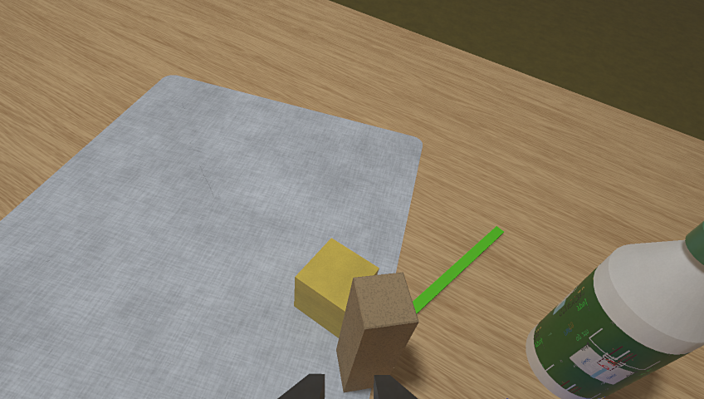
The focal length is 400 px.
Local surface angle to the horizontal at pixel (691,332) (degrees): 58 degrees
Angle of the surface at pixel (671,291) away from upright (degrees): 32 degrees
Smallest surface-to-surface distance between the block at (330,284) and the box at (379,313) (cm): 0.9 cm
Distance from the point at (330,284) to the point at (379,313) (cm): 8.7 cm
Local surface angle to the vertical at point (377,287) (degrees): 90 degrees
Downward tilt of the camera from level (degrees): 47 degrees
